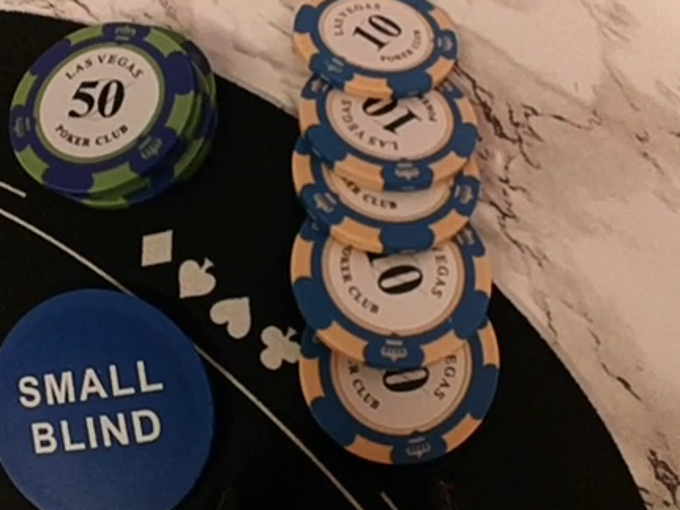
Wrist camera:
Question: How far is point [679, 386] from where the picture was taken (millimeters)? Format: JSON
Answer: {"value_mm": 114}

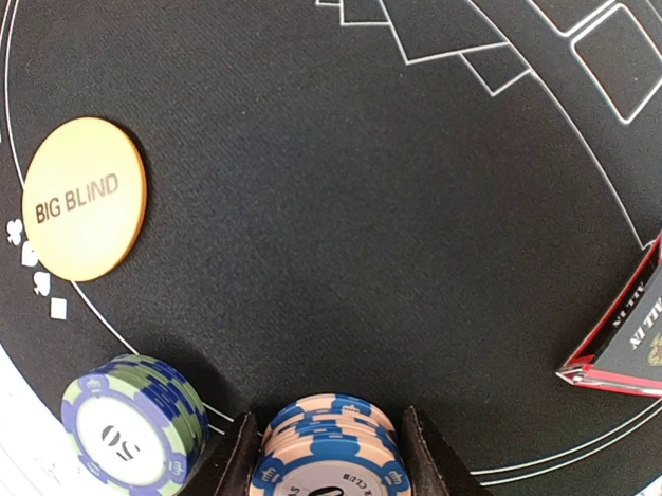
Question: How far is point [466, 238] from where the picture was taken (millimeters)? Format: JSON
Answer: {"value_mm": 92}

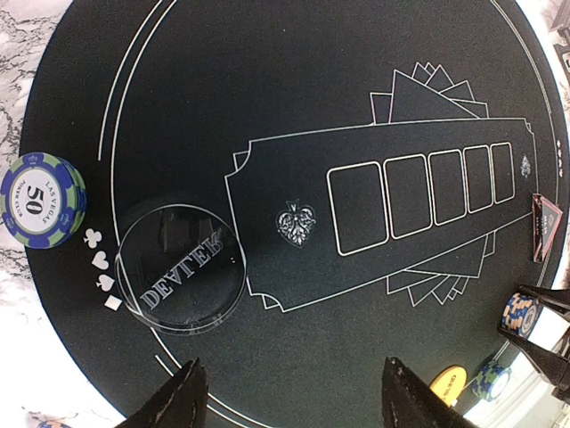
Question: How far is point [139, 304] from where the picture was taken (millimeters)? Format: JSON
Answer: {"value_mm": 124}

